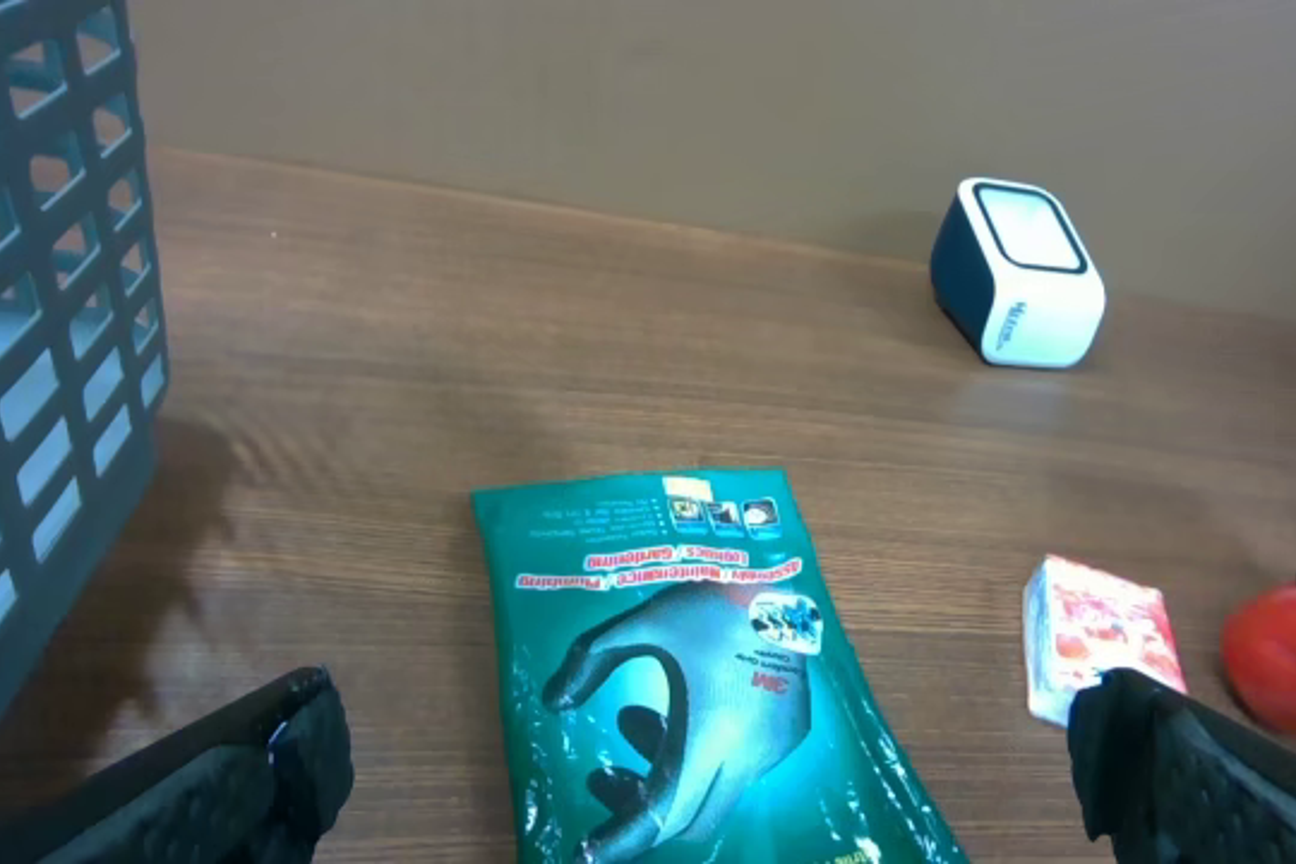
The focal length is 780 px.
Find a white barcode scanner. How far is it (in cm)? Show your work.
Pixel: (1016, 277)
Edges: (932, 272), (1095, 272)
Size in pixels = 1095 - 932 = 163 px
Real size ≈ 11.0 cm
Depth = focal length × real size / size in pixels = 780 × 11.0 / 163 = 52.6 cm
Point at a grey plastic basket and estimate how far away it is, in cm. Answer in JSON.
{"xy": [61, 368], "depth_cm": 21.3}
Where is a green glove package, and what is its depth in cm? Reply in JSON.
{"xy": [702, 745], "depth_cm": 24.5}
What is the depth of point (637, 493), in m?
0.332
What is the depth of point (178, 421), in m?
0.336
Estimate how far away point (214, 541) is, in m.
0.290
